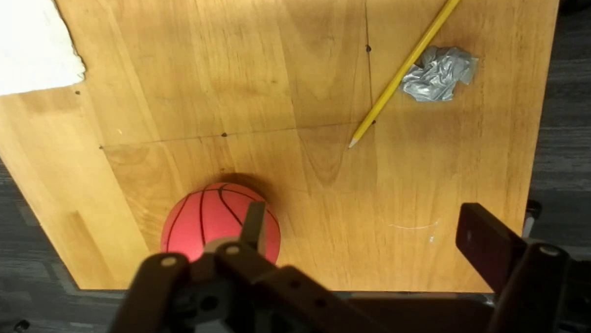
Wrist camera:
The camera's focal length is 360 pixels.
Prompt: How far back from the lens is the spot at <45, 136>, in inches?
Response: 16.2 in

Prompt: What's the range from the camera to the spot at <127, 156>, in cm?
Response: 40.8 cm

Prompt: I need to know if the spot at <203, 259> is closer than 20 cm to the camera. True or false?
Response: true

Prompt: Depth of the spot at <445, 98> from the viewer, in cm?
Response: 30.2 cm

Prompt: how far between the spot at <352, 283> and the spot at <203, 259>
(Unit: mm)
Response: 365 mm

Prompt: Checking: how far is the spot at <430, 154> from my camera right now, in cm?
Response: 35.0 cm

